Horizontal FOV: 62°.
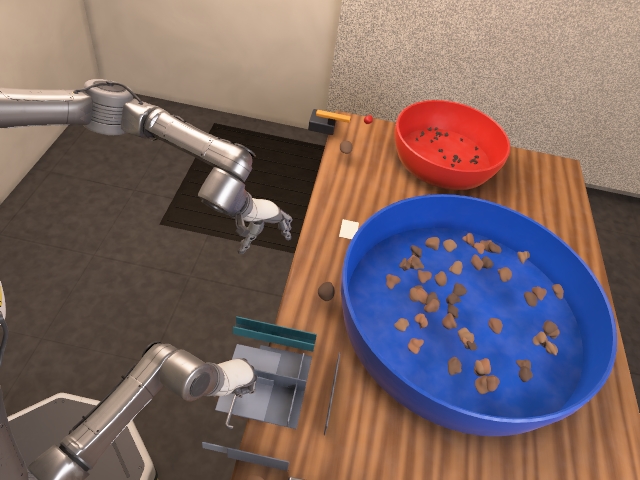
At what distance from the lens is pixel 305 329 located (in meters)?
1.459

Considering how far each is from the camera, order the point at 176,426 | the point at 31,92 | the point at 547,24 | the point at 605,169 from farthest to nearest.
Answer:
the point at 605,169
the point at 547,24
the point at 176,426
the point at 31,92

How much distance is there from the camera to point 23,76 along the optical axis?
2.535 meters

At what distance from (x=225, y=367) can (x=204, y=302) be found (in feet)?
4.104

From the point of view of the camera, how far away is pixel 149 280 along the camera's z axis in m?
2.376

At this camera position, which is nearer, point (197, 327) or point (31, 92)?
point (31, 92)

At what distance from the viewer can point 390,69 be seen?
9.047ft

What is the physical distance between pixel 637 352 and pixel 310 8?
226.4cm

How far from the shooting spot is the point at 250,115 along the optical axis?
10.654ft

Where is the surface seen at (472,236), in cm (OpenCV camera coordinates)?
(46.2, -1.1, 161.9)

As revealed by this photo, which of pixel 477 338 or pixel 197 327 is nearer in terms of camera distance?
pixel 477 338

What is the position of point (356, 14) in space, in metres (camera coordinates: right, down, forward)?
(0.176, -1.090, 2.582)

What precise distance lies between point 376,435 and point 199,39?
7.936 feet

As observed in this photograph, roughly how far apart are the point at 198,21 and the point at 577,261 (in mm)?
2276

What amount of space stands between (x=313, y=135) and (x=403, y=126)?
4.041 ft

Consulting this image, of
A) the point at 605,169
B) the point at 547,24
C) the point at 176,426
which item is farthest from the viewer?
the point at 605,169

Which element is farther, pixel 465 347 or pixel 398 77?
pixel 398 77

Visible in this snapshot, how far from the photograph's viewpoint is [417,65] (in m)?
2.715

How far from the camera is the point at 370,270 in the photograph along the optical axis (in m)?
1.609

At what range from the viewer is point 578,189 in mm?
2005

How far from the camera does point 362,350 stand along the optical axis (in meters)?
1.323

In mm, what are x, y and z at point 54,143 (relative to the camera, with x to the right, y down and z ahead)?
(-1440, -523, 2897)

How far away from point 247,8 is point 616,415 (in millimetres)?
2435
